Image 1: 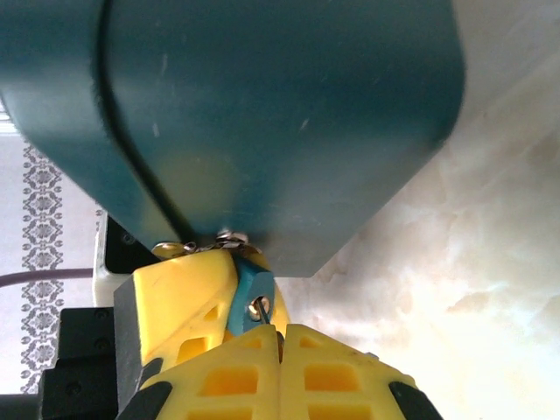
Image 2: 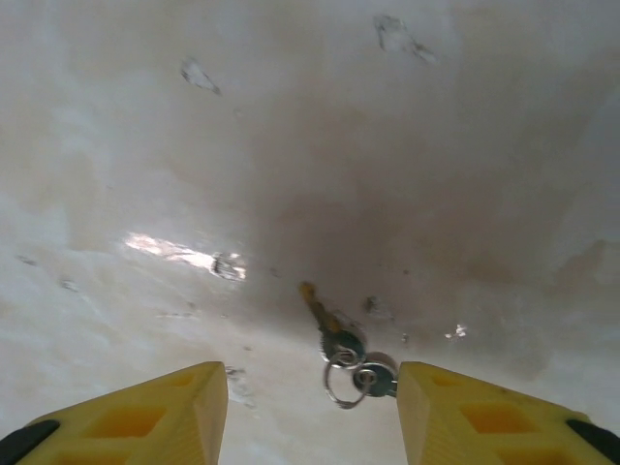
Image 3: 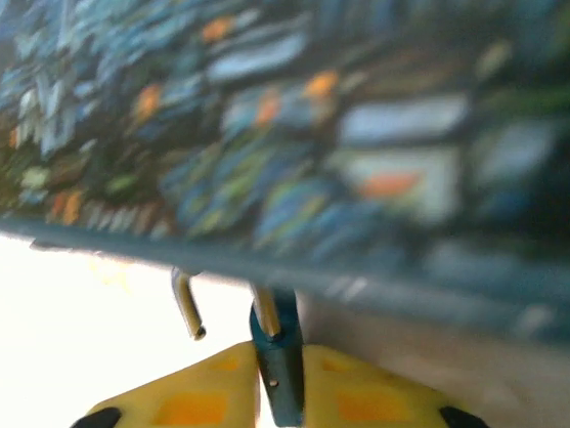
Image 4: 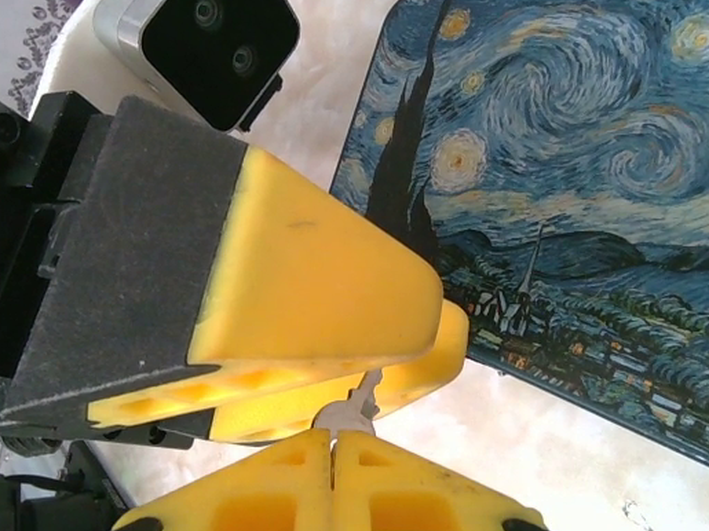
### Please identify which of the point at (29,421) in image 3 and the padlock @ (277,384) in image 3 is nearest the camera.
The padlock @ (277,384) in image 3.

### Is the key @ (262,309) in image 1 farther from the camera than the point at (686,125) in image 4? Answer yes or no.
No.

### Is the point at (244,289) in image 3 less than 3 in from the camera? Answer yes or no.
No.

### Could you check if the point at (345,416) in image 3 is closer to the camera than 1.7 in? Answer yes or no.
No.

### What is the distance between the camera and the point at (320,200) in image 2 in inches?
4.1 in.

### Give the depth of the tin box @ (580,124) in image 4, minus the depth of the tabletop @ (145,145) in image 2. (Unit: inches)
2.2 in.

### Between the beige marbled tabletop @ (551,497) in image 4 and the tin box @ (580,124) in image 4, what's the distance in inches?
5.9 in.

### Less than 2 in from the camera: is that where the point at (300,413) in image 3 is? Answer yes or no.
No.

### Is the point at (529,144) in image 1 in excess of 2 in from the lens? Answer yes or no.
Yes.

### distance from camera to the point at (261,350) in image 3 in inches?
3.3 in.

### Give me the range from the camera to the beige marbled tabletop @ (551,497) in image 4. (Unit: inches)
8.8 in.

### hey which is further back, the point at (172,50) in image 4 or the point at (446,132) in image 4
The point at (446,132) in image 4.

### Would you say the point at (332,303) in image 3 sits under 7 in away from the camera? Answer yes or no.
Yes.

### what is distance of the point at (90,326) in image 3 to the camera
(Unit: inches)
7.7 in.

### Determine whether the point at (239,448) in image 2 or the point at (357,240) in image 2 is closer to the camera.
The point at (357,240) in image 2.

